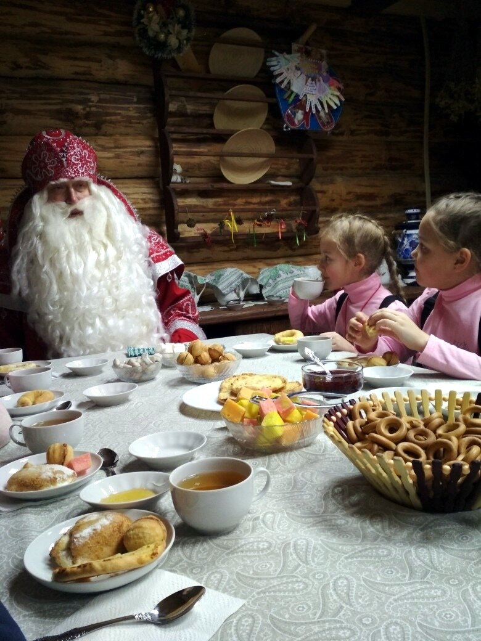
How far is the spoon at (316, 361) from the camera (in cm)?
150.9
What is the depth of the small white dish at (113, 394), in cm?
138.1
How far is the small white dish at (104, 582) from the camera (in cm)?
61.9
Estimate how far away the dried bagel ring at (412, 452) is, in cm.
74.3
